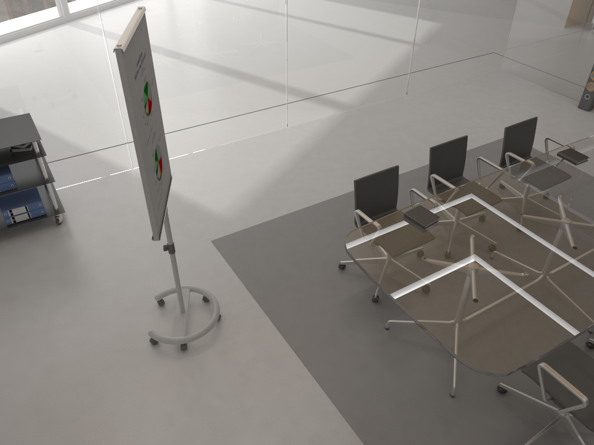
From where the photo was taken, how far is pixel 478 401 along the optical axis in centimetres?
322

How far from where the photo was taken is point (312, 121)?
6.31m

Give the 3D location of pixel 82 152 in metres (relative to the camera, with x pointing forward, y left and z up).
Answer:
(5.01, 2.09, 0.68)

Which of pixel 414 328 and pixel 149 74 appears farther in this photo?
pixel 414 328

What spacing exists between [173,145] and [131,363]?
107 inches

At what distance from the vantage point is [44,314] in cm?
376

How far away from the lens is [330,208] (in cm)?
484

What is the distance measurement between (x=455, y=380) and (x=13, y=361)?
9.51ft

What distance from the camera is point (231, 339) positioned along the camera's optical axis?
3.60 meters

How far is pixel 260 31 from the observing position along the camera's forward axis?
210 inches

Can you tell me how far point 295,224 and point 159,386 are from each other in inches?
75.2

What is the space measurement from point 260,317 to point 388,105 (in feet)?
13.0

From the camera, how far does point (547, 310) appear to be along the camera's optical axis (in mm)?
2863

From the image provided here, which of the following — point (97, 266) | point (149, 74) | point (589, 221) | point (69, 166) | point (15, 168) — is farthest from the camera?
point (69, 166)

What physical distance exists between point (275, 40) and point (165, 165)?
2888mm

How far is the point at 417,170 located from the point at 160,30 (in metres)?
2.90

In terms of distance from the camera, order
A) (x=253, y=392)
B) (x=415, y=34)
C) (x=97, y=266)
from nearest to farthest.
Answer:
(x=253, y=392) < (x=97, y=266) < (x=415, y=34)

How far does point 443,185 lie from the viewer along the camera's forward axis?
14.4 ft

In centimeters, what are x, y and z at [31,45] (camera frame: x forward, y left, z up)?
(429, 222, 148)

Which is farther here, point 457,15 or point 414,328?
point 457,15

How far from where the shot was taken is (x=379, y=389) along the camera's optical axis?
10.8 feet

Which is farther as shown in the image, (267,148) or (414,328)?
(267,148)

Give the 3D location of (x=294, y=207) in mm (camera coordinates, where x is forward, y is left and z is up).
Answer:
(4873, 25, 146)
